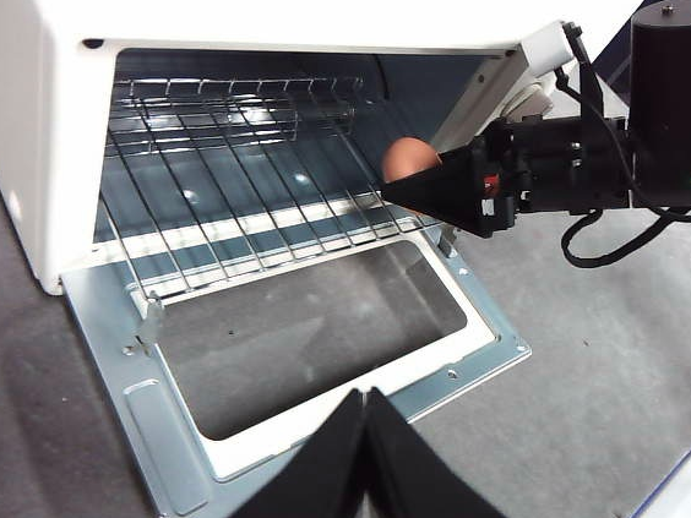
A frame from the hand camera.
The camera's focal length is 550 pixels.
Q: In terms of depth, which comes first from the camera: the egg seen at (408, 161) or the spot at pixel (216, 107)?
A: the egg seen at (408, 161)
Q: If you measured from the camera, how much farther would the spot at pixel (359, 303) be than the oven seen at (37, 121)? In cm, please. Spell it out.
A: twenty-one centimetres
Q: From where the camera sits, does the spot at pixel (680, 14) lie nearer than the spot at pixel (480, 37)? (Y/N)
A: Y
